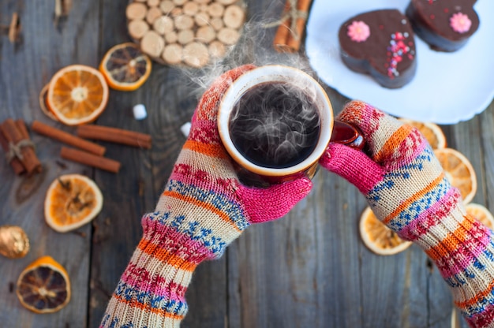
Before I do anything, I need to know how wide the dried orange slice @ <77, 95> is. Report lengths in inches. -> about 2.5 inches
How much length does the cinnamon stick @ <114, 136> have? Report lengths in inches. -> about 3.0 inches
Measure the cinnamon stick @ <114, 136> to the dried orange slice @ <77, 95>, straight line. Report lengths in inches. -> about 2.4 inches
Is the white ceramic mug @ <301, 85> small enough across to fit a 5.1 inches opening? -> yes
How broad is the heart-shaped chocolate cake @ <379, 46>? Report lengths in inches. -> about 2.9 inches
